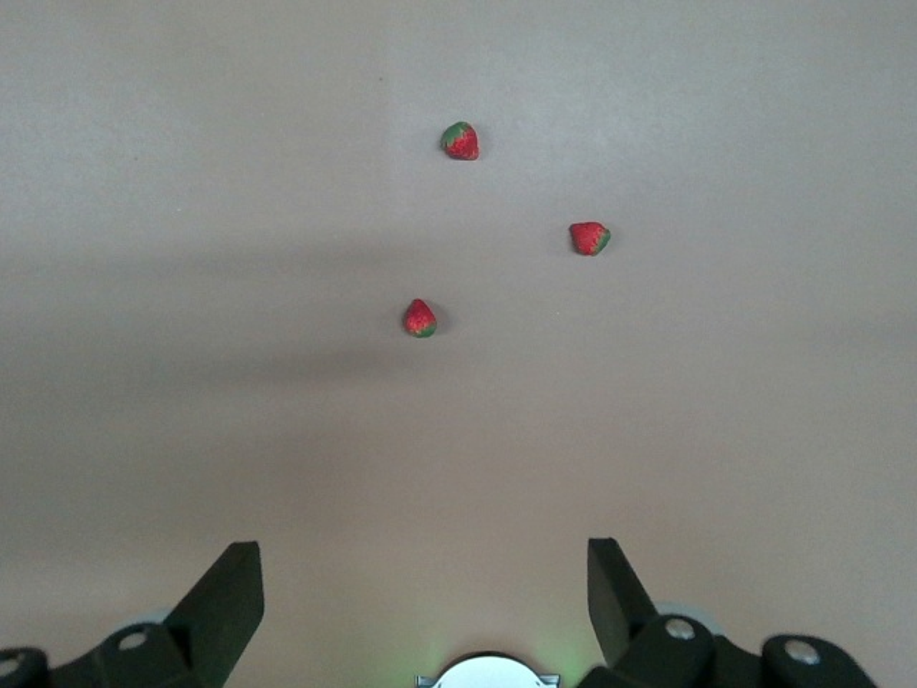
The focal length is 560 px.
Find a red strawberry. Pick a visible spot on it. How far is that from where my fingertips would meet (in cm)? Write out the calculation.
Where the fingertips would meet: at (425, 548), depth ~ 16.4 cm
Red strawberry: at (460, 139), depth ~ 49.8 cm
Ahead = object depth - fingertip depth = 49.8 - 16.4 = 33.4 cm
Right of the fingertips ~ 0.9 cm
Down from the fingertips ~ -24.5 cm
Total distance = sqrt(ahead**2 + right**2 + down**2) = sqrt(33.4**2 + 0.9**2 + (-24.5)**2) = 41.4 cm
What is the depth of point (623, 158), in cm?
52.8
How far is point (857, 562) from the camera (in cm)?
66.6
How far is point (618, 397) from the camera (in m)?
0.60
